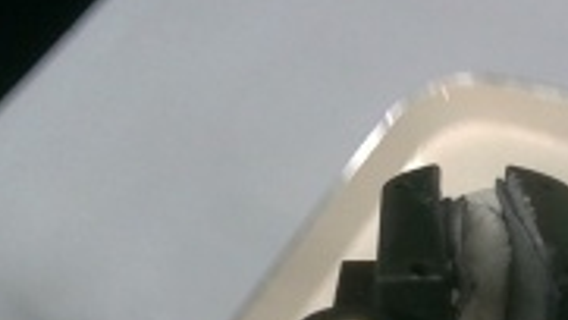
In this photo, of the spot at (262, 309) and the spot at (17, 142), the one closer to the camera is the spot at (262, 309).
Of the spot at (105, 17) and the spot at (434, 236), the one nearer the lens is the spot at (434, 236).
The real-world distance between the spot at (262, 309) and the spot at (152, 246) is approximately 96 millimetres.
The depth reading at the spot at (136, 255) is 320 millimetres.
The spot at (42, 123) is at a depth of 451 millimetres.
